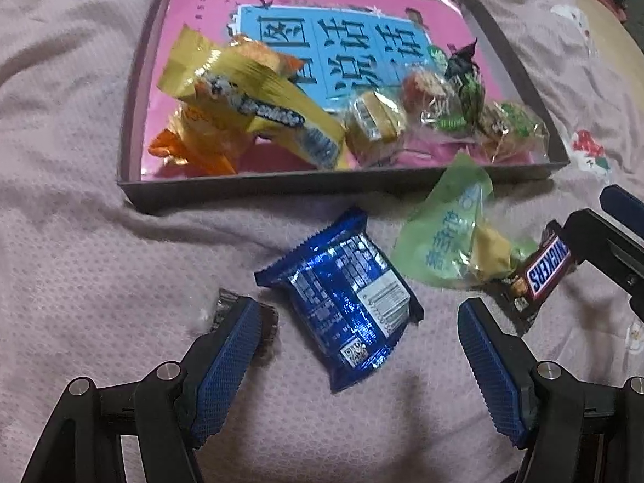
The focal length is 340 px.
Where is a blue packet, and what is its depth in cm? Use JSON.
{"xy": [341, 296], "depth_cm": 15.1}
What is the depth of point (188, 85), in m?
0.117
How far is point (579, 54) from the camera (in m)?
0.354
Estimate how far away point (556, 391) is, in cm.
6.5
